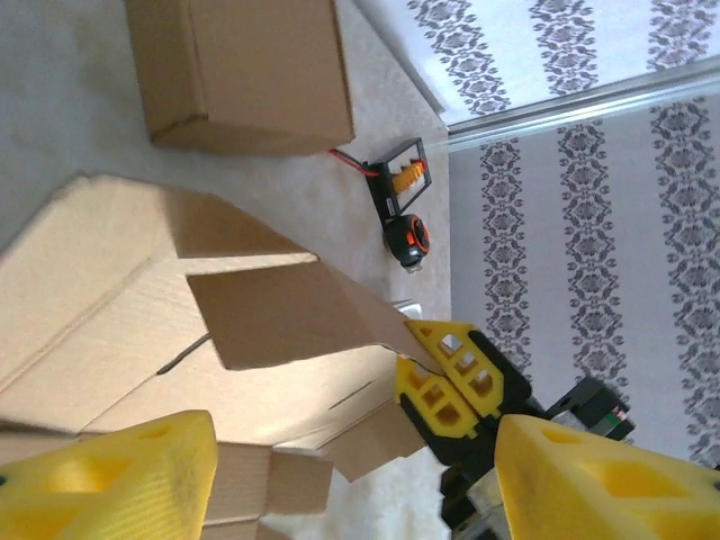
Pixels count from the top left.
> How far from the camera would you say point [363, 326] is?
Its depth is about 16.0 centimeters.
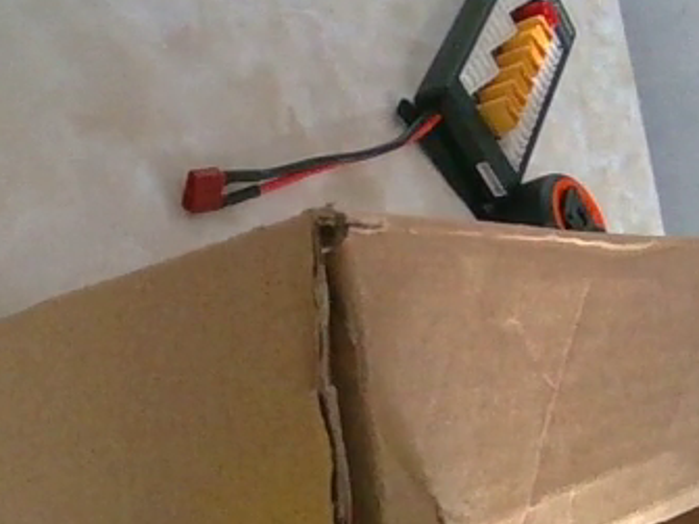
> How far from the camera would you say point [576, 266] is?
Its depth is about 12.6 centimeters.
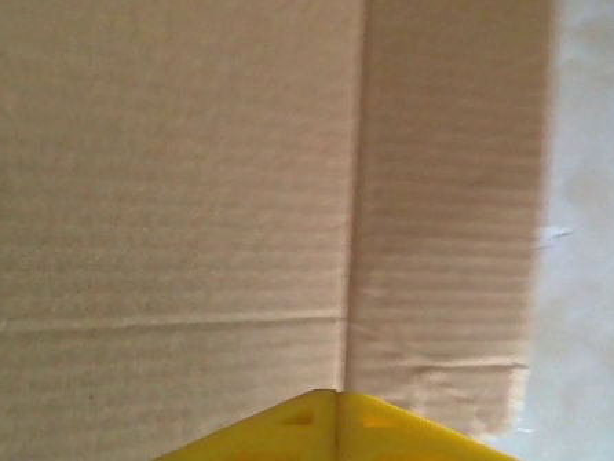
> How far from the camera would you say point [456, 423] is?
Its depth is about 13.7 centimeters.
